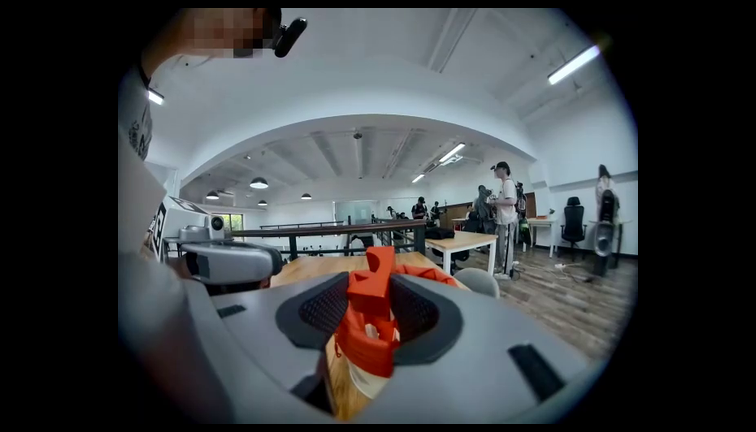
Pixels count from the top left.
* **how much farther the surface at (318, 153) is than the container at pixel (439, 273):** 12.0 feet
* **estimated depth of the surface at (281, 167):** 13.8 feet
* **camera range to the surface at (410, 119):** 3.7 feet
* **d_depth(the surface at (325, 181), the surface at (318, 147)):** 8.7 feet
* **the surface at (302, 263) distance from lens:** 2.6 feet
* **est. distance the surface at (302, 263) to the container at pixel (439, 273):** 2.9 feet
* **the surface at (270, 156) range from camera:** 10.9 feet
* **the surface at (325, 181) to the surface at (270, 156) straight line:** 9.9 feet
